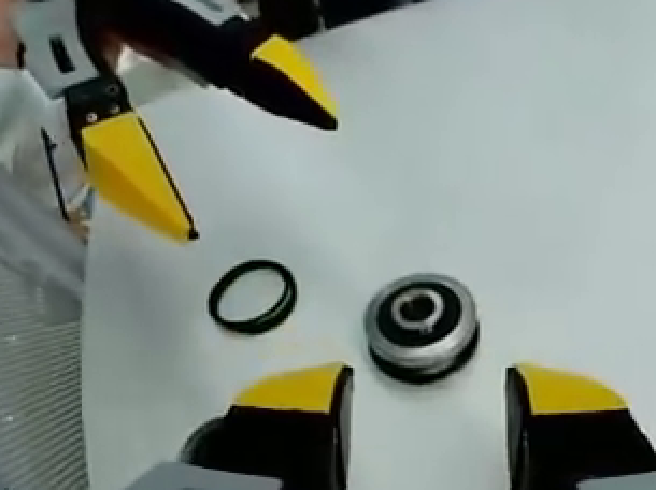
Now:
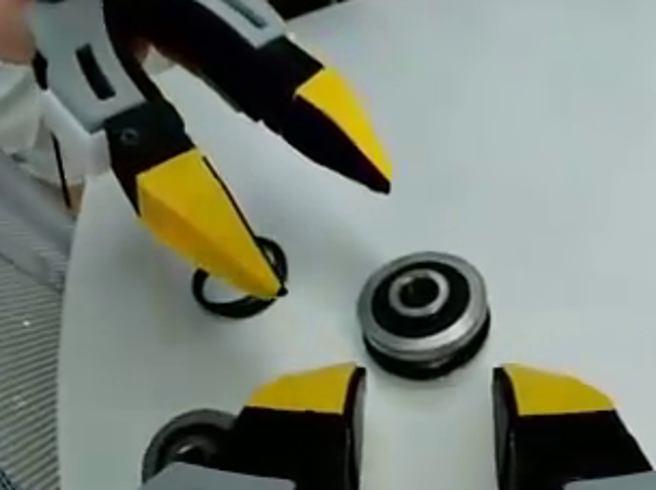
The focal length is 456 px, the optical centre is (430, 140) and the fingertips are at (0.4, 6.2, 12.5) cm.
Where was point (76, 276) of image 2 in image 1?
[91, 298]
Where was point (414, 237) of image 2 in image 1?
[410, 259]
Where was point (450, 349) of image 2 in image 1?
[446, 356]
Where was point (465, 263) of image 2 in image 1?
[458, 283]
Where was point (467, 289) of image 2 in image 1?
[459, 305]
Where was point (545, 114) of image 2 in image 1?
[530, 140]
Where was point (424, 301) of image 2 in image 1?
[422, 316]
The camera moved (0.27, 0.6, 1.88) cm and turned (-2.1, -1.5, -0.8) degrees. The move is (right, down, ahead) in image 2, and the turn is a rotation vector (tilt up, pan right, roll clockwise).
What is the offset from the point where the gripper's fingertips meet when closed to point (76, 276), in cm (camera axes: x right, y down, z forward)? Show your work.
In image 1: (91, 298)
Lens distortion: too large to triangulate
Depth ≈ 18.3 cm
Right of the camera ≈ -19.1 cm
Down from the camera ≈ 7.3 cm
From the fingertips = (right, down, depth) - fingertips = (-19.1, 7.3, 18.3) - (0.4, 6.2, 12.5) = (-19.5, 1.1, 5.8) cm
Between the fingers? no
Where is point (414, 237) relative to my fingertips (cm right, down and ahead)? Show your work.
In image 1: (410, 259)
Lens distortion: small
With the camera's turn undone = (410, 259) rotated by (2.1, 1.5, 0.8) degrees = (421, 241)
Parallax in x = 421 - 414 = 7 px, too small to triangulate
Depth ≈ 18.2 cm
Right of the camera = (x - centre x) * depth / focal length = (414 - 430) * 18.2 / 456 = -0.6 cm
Down from the camera = (y - centre y) * depth / focal length = (237 - 140) * 18.2 / 456 = 3.9 cm
From the fingertips = (right, down, depth) - fingertips = (-0.6, 3.9, 18.2) - (0.4, 6.2, 12.5) = (-1.0, -2.3, 5.7) cm
Between the fingers? no
